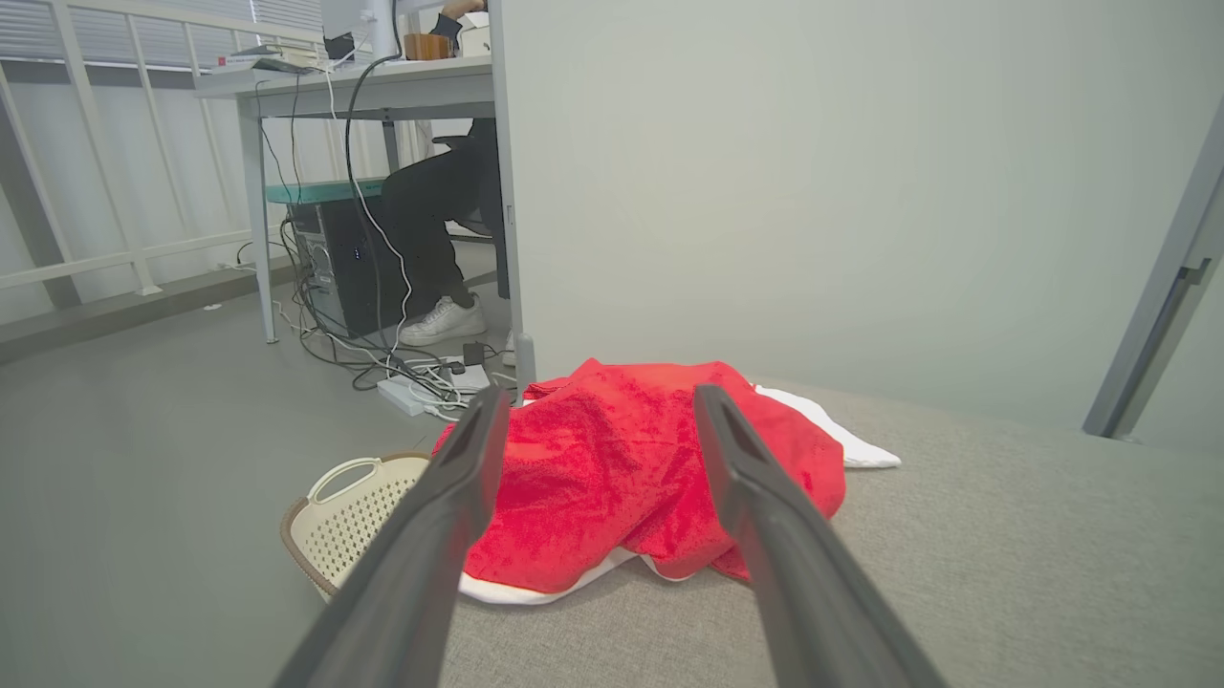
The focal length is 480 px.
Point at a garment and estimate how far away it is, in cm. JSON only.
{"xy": [605, 485], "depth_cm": 27.9}
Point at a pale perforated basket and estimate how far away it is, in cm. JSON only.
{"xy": [329, 524], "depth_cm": 67.9}
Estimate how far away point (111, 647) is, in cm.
60.4
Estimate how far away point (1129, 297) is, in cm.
57.9
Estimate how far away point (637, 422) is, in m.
0.284
